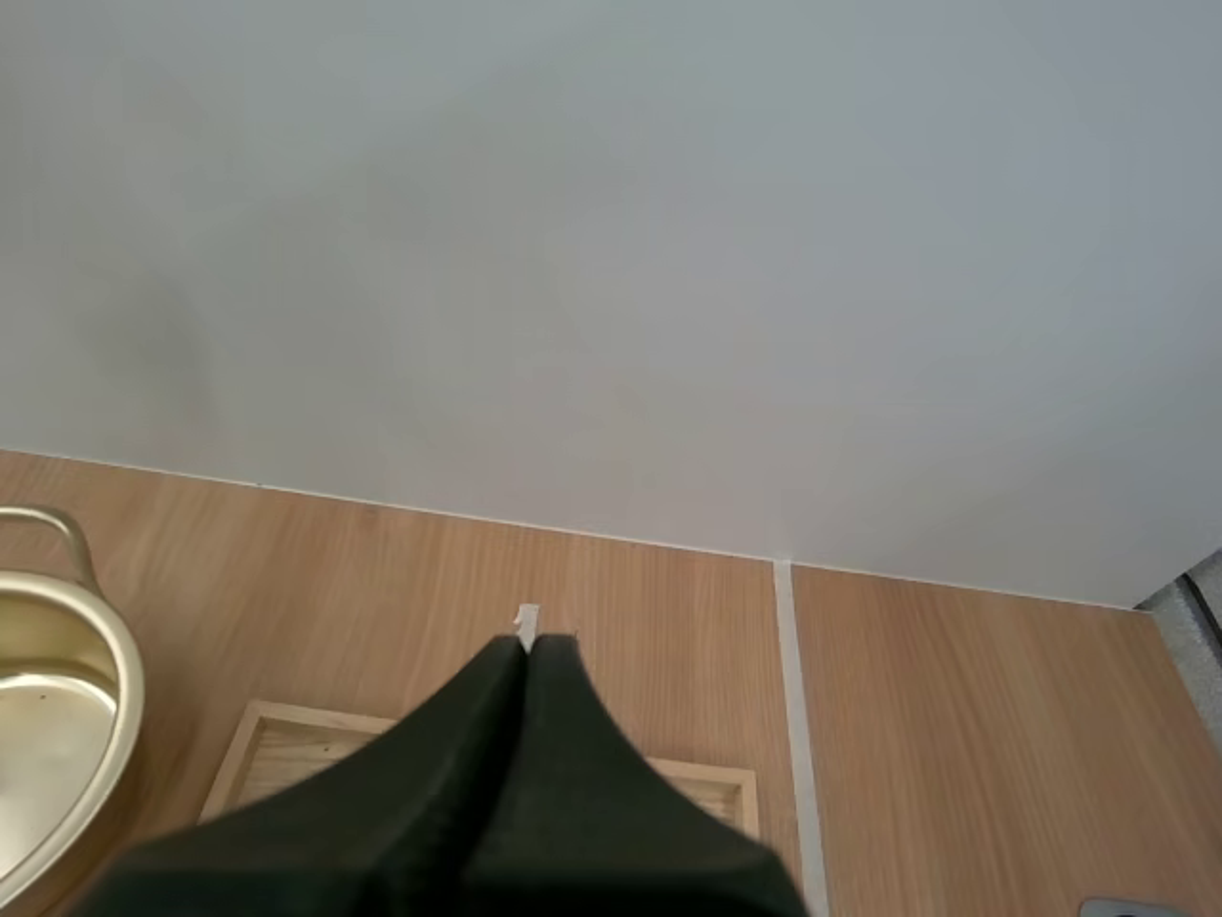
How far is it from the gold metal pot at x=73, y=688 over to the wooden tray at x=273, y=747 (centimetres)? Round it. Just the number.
11
